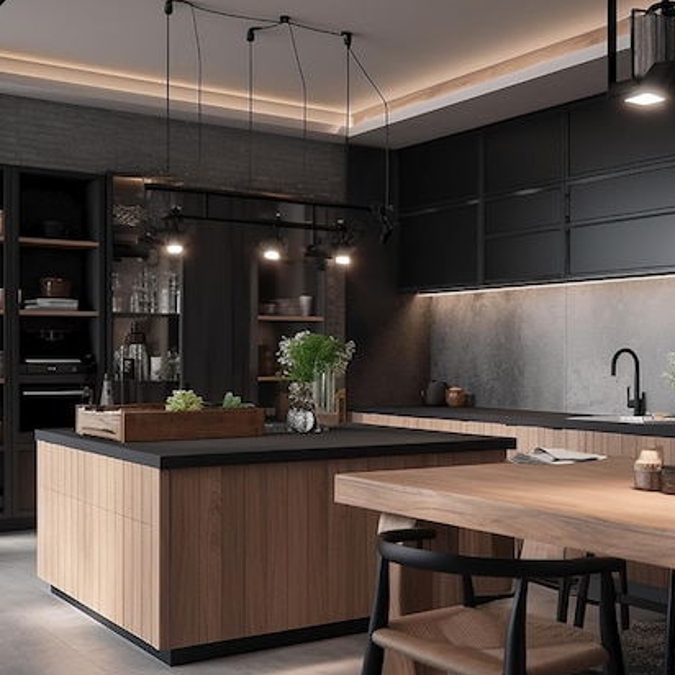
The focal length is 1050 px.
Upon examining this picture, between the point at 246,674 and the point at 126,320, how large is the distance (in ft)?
13.5

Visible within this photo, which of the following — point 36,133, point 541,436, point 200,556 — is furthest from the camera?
point 36,133

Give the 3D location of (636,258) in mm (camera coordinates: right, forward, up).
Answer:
(1789, 6242, 475)

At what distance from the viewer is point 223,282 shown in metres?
7.79

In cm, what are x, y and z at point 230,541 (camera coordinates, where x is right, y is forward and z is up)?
(-43, 421, -82)

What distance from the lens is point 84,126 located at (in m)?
7.45

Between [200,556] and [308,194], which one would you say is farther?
[308,194]

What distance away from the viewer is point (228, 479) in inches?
166

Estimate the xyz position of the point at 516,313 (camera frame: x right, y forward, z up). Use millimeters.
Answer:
(1323, 7708, 175)

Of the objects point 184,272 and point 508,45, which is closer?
point 508,45

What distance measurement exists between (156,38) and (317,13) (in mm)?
1120

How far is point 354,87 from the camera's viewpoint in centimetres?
754

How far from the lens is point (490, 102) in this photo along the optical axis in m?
6.88

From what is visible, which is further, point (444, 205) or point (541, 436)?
point (444, 205)

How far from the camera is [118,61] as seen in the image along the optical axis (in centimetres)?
704

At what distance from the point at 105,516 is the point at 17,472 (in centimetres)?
282

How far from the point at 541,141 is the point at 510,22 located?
45.5 inches

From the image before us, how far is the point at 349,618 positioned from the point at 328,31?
3480mm

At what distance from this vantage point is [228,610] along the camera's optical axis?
4192 mm

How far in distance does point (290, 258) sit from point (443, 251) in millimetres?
1176

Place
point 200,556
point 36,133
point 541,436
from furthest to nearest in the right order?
point 36,133
point 541,436
point 200,556

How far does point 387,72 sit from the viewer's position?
717 cm

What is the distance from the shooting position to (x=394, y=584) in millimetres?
3067
